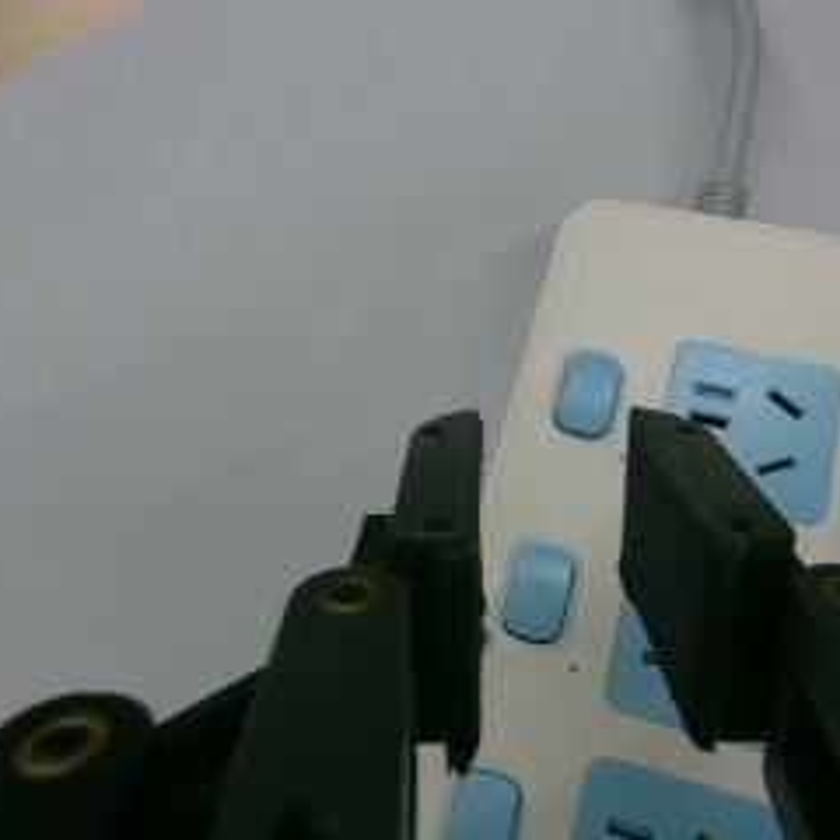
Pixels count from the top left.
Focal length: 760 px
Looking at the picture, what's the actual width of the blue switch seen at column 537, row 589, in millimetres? About 12 millimetres
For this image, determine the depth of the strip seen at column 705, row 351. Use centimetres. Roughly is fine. About 16 centimetres
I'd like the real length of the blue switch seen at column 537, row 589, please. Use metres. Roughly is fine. About 0.02 metres
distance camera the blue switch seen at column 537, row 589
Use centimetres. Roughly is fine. About 15 centimetres
